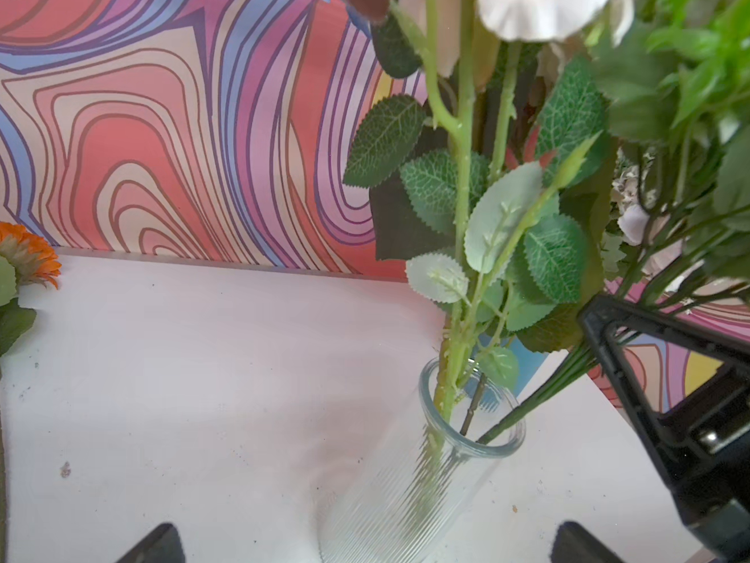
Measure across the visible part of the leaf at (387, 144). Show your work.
Physical size ≈ 2.5 cm
Edges: (358, 129), (407, 155)
Size in the image = √((407 − 358)² + (155 − 129)²) = 55 px
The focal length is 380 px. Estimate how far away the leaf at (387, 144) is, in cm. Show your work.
Depth = focal length × physical size / size in the image = 380 × 2.5 / 55 = 17.3 cm
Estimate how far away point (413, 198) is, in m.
0.161
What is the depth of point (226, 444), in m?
0.365
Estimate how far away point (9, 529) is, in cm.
26.9
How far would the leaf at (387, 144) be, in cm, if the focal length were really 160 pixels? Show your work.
Depth = focal length × physical size / size in the image = 160 × 2.5 / 55 = 7.3 cm
